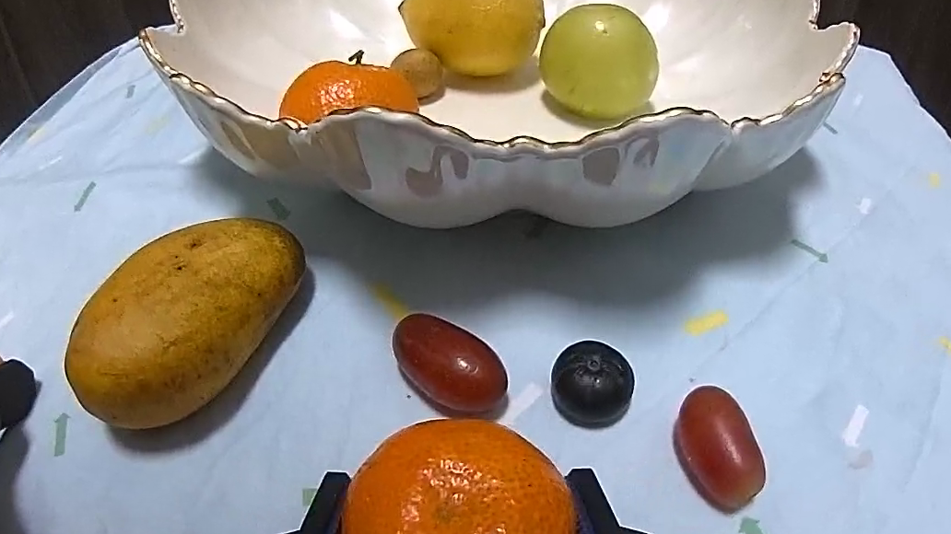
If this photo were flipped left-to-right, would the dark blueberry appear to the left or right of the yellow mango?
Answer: left
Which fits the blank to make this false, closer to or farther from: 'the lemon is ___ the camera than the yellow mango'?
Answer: closer to
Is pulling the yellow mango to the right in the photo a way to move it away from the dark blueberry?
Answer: no
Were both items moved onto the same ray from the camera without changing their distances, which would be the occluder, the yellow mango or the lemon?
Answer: the yellow mango
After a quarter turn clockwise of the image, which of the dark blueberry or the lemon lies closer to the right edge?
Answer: the lemon
